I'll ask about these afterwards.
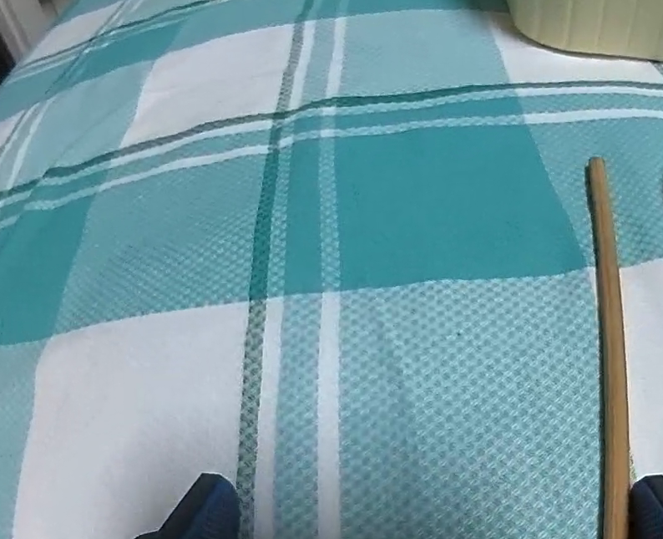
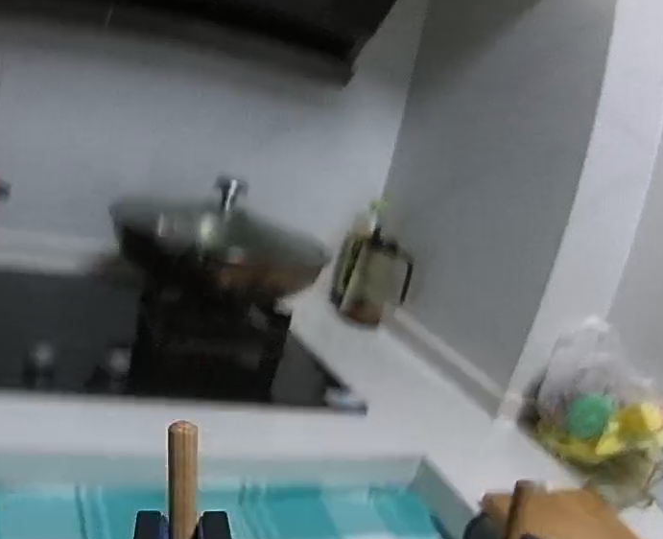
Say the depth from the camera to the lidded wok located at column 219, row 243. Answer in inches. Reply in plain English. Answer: The camera is separated from the lidded wok located at column 219, row 243 by 28 in.
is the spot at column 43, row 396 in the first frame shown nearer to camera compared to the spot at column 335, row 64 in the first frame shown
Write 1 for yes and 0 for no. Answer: 1
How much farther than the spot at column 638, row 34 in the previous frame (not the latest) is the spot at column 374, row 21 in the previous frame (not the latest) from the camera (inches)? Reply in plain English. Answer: Subtracting the depth of the spot at column 638, row 34 in the previous frame (not the latest) from that of the spot at column 374, row 21 in the previous frame (not the latest) gives 2 in.
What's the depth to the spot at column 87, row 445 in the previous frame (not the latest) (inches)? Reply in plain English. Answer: The spot at column 87, row 445 in the previous frame (not the latest) sits 5 in from the camera.
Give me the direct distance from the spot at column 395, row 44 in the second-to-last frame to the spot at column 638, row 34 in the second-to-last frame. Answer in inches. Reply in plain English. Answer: A string stretched from the spot at column 395, row 44 in the second-to-last frame to the spot at column 638, row 34 in the second-to-last frame would measure 4 in.
